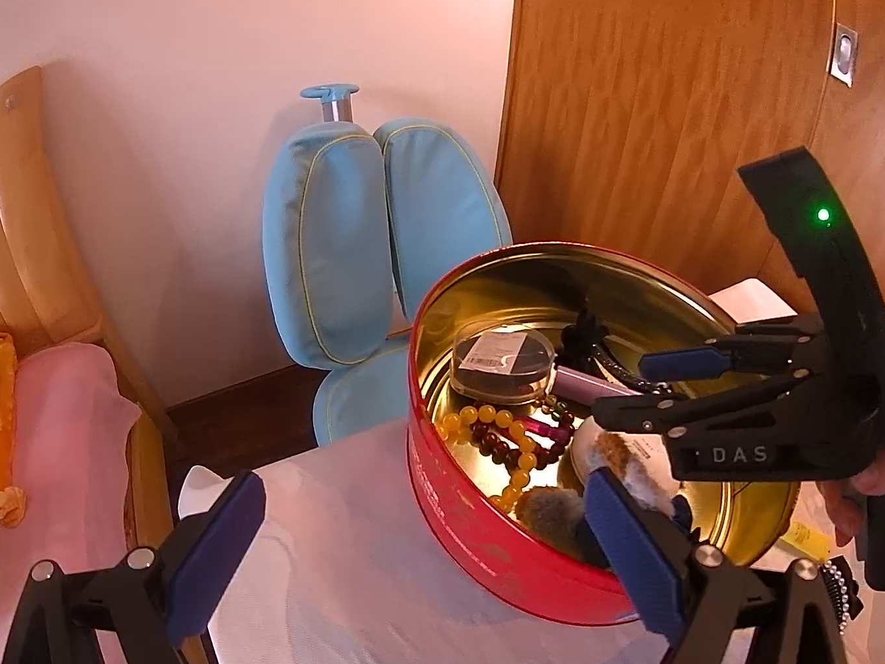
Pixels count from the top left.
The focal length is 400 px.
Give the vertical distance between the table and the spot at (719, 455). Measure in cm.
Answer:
About 13.4 cm.
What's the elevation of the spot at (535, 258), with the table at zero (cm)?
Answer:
About 6.7 cm.
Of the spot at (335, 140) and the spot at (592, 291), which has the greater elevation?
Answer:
The spot at (335, 140).
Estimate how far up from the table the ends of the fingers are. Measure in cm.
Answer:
About 11.0 cm.
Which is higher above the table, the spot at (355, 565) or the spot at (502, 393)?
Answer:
The spot at (502, 393).
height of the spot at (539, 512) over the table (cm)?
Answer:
About 3.3 cm.
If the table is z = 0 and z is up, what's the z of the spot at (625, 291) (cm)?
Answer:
About 4.5 cm.
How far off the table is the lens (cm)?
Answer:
About 23.0 cm.
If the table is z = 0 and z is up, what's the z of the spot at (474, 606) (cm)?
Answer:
About 0.0 cm.
